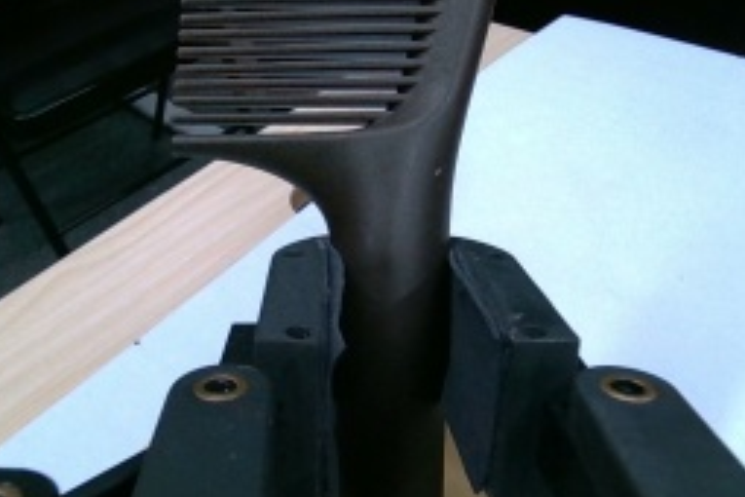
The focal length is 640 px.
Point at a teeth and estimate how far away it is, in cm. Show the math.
Pixel: (308, 13)
Opposite edges: (182, 33), (430, 33)
Span in pixels = 430 - 182 = 248 px
Actual span ≈ 3.9 cm
Depth = focal length × actual span / span in pixels = 640 × 3.9 / 248 = 10.1 cm
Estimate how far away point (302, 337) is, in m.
0.081
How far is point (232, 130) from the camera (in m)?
0.102
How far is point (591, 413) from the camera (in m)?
0.070
